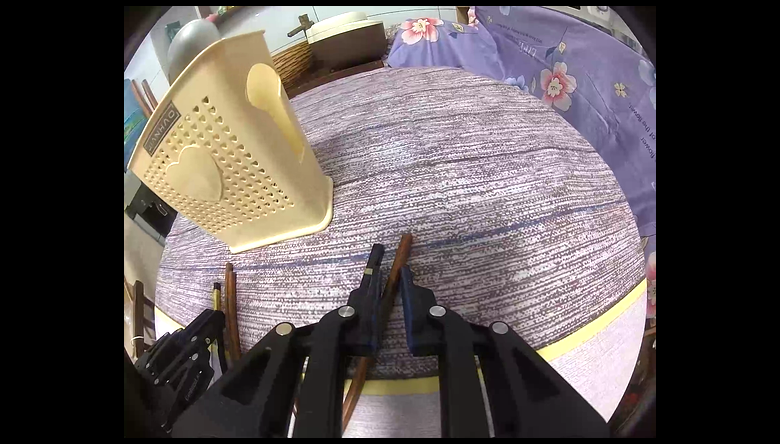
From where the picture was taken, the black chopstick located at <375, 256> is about 129 millimetres away.
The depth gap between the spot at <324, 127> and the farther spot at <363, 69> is 228 millimetres.
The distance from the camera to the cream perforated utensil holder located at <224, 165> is 88 millimetres.
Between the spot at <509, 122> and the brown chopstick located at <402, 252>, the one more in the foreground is the brown chopstick located at <402, 252>.
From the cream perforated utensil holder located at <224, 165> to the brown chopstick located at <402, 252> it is 127 millimetres.
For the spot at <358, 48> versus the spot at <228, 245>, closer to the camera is the spot at <228, 245>.
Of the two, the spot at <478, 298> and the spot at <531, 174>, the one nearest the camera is the spot at <478, 298>.
